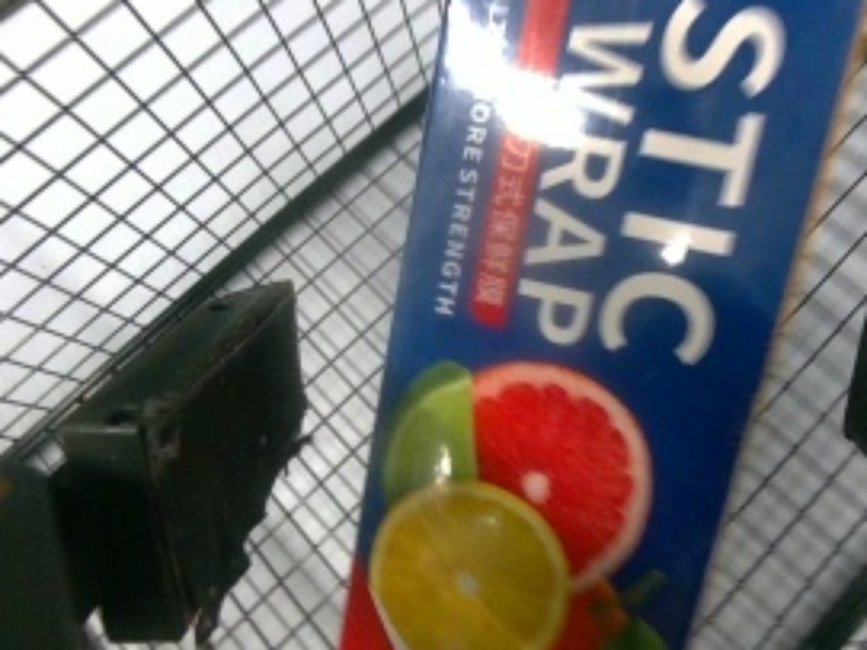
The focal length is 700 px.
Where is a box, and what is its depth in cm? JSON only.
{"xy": [654, 27], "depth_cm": 8.5}
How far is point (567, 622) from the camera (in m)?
0.10
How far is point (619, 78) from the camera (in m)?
0.09
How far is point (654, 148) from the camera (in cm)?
8.7
